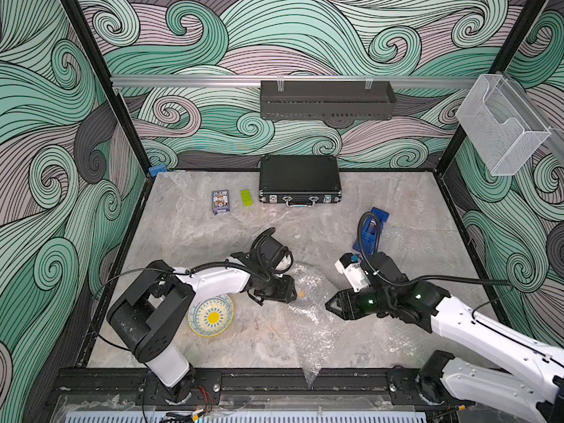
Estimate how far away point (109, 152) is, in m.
1.016
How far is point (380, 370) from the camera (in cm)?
78.3
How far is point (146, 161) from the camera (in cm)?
122.3
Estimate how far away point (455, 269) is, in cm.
95.6
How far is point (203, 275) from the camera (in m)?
0.541
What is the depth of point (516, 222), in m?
0.895
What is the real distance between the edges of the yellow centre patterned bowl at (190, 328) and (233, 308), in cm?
12.1
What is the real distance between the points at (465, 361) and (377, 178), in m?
0.716
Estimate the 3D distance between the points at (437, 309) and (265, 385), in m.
0.466
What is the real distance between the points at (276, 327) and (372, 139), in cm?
76.2
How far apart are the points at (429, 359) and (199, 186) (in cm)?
91.7
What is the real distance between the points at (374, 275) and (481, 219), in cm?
66.2
